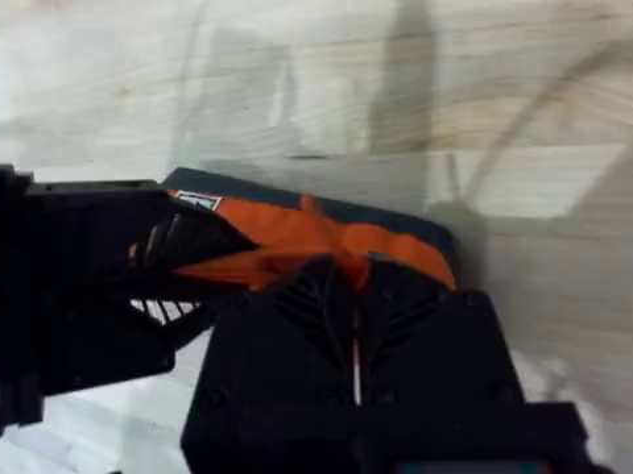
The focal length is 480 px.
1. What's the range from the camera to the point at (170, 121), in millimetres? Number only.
365
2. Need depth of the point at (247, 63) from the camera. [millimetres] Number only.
318
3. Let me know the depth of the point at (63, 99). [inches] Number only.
17
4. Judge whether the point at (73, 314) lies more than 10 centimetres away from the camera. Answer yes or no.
yes
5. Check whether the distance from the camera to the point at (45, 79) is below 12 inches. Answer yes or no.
no
